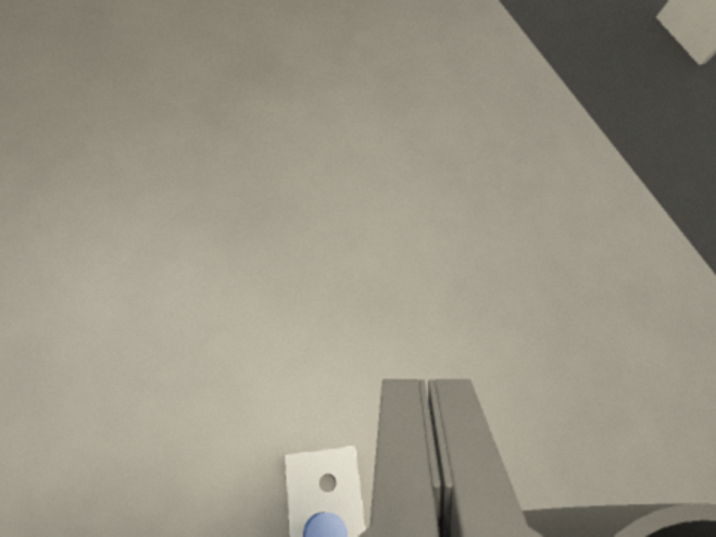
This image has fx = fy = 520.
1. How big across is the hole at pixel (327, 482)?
around 1 cm
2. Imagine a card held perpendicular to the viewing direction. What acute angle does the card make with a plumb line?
around 64°
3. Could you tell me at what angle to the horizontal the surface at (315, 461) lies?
around 0°
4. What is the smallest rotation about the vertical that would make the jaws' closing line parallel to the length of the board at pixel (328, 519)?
around 82°
